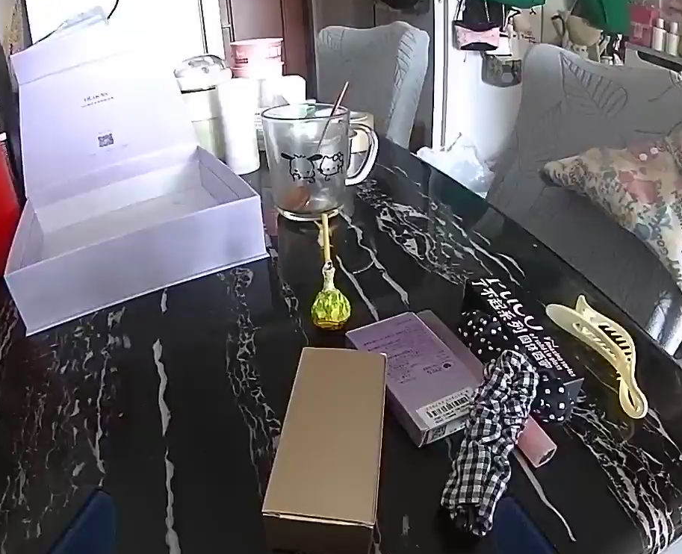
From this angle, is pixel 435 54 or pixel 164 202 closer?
pixel 164 202

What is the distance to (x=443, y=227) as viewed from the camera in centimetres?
45.4

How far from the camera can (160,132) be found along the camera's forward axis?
52.8 centimetres

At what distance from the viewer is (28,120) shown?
1.602 ft

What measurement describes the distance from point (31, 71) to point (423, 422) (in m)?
0.677

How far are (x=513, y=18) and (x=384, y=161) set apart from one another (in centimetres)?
181.8

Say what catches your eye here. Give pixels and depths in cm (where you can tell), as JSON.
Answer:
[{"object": "checked scrunchie", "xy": [489, 442], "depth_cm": 19.9}, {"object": "glass mug", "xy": [314, 166]}, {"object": "purple box", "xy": [411, 371], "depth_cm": 25.6}, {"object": "gold box", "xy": [329, 449], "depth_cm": 18.4}, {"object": "black marble table", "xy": [123, 419], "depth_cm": 24.2}, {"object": "green lollipop", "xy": [330, 300], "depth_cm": 30.0}]

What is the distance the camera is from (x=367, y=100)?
885 mm

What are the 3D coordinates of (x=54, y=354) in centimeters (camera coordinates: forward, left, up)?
(29.4, 21.5, -5.1)

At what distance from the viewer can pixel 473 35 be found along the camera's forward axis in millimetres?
1827

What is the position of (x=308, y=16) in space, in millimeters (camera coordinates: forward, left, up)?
(3656, 235, 2367)

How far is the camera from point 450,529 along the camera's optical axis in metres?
0.186

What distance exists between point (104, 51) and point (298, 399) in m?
0.619

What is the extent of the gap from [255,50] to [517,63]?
183.9 centimetres

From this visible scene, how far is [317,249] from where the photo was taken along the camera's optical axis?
0.415 m

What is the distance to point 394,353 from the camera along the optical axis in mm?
269

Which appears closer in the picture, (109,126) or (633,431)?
(633,431)

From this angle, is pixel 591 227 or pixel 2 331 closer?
pixel 2 331
